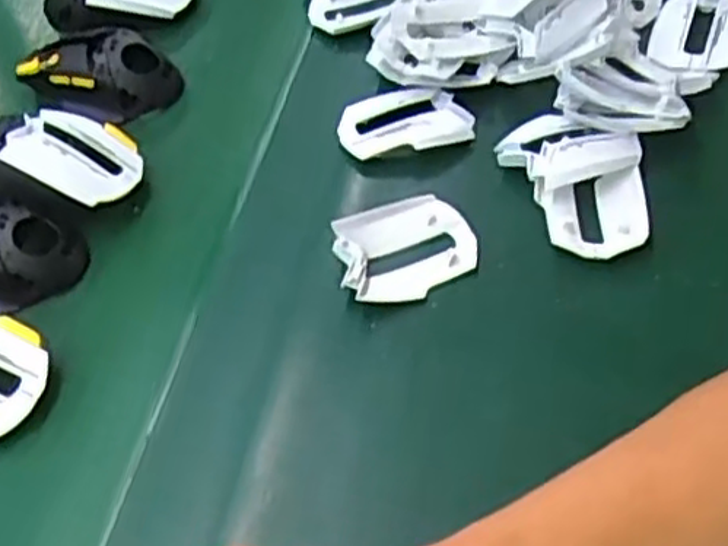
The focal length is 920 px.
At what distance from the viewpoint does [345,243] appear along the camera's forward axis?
0.52m

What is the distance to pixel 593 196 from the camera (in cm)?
52.8

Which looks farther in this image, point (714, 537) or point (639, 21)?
point (639, 21)

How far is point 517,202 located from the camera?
1.766ft

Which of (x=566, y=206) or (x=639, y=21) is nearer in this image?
(x=566, y=206)

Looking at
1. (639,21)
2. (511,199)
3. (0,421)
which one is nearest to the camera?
(0,421)

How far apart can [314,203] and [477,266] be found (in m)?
0.11

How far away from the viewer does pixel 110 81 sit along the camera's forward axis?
2.038 ft

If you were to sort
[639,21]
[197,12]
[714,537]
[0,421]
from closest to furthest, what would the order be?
[714,537], [0,421], [639,21], [197,12]

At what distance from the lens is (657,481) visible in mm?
379

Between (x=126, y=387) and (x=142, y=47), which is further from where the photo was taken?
(x=142, y=47)

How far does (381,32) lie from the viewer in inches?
23.68

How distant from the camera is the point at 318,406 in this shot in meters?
0.49

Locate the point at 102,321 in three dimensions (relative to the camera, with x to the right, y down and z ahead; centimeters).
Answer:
(-15.2, 2.8, 53.8)

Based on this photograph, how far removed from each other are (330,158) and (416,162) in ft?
0.18

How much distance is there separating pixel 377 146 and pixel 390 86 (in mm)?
45

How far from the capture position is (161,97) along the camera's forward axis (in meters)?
0.63

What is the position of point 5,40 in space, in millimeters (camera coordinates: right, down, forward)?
(-400, -259, 1024)

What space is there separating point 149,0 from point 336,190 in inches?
9.18

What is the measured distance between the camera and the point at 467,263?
51.7 cm

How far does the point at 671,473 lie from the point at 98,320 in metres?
0.33

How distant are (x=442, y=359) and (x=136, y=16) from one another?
360 mm

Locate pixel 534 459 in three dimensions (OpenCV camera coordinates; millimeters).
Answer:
(92, 100, 494)
